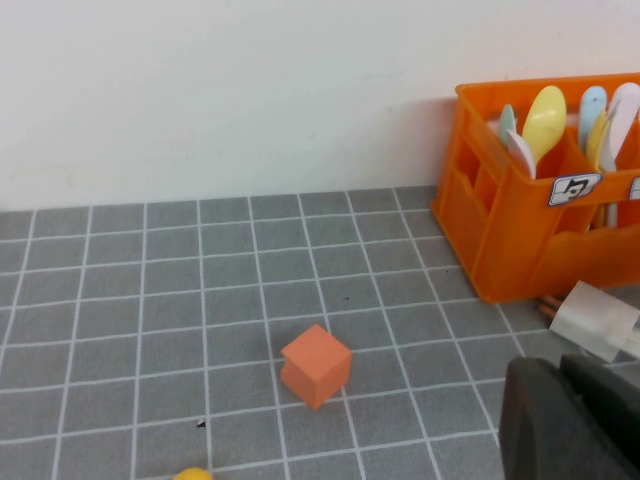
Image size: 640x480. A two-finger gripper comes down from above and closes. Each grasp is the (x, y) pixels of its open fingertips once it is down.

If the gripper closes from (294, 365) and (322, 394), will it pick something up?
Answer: No

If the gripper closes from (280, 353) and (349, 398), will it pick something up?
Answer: Yes

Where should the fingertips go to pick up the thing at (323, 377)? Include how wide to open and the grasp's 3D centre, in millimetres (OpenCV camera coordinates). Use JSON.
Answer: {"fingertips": [[274, 369], [355, 380]], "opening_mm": 61, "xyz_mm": [-1, 95, 451]}

